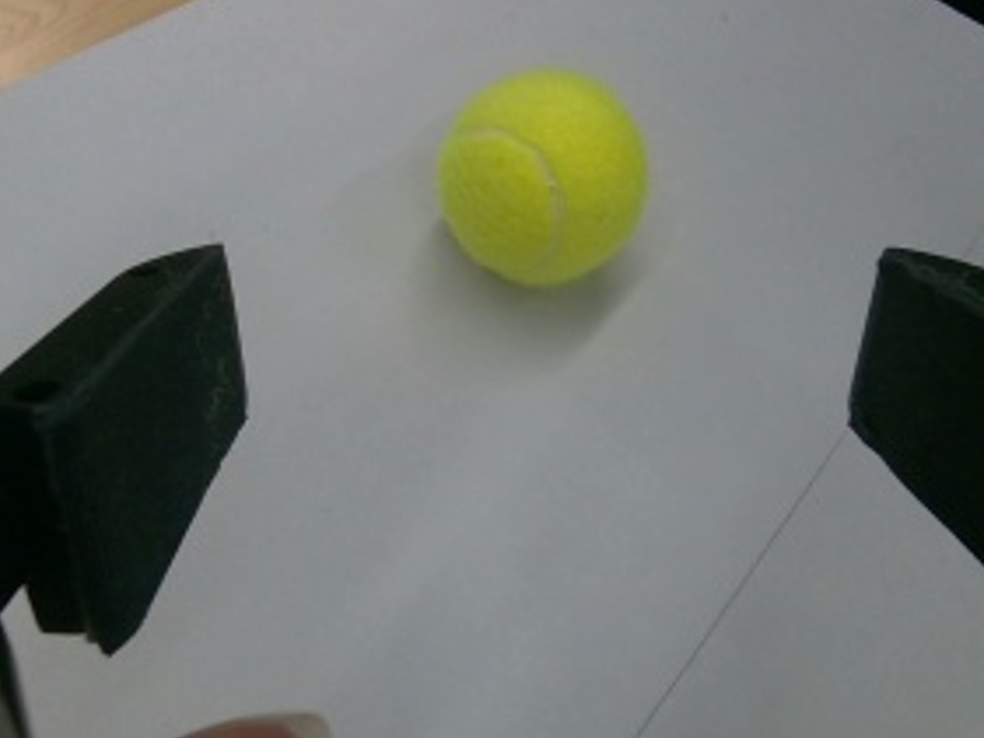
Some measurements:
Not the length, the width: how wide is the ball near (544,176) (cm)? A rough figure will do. 6 centimeters.
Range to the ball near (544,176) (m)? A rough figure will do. 0.22 meters.
